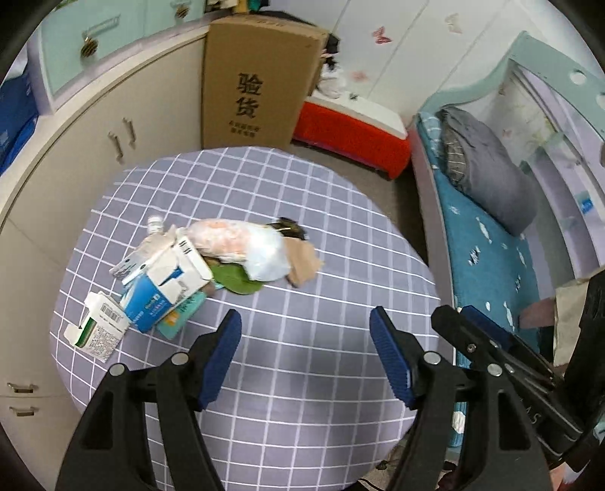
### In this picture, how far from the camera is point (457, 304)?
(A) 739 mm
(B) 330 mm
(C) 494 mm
(A)

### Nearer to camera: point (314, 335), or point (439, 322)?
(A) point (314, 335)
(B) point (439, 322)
(B)

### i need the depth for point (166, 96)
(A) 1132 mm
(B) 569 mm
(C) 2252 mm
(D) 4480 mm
(B)

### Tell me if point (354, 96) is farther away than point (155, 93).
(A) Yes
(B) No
(A)

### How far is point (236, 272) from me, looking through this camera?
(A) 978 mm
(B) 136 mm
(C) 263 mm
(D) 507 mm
(C)

